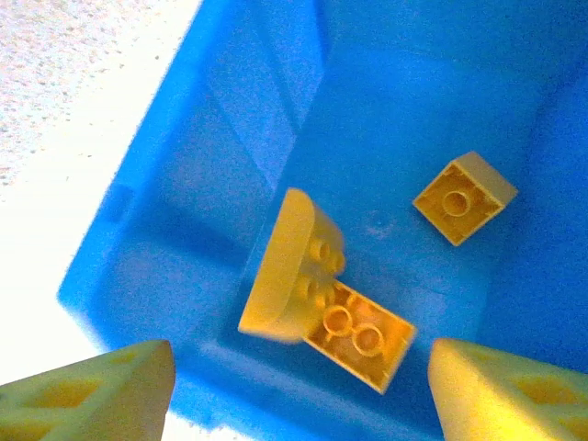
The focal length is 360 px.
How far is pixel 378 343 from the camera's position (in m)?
0.159

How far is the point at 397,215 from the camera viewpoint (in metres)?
0.196

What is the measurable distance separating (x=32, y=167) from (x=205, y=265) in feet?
0.585

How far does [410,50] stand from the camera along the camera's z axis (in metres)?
0.212

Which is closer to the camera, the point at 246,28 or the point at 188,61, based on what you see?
the point at 188,61

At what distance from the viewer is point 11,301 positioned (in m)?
0.225

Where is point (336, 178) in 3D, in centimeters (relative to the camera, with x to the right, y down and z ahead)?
(2.4, -2.6, 20.6)

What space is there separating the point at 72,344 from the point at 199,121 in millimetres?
171

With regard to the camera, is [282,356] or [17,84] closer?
[282,356]

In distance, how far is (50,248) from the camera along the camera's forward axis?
230 mm

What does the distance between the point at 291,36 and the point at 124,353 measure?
0.498 ft

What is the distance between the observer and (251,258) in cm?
20.3

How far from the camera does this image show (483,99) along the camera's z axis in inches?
7.92

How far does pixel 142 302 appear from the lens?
0.123 metres

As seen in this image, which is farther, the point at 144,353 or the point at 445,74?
the point at 445,74

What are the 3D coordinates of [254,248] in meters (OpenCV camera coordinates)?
(-0.023, 0.014, 0.204)

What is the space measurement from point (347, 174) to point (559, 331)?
124 mm

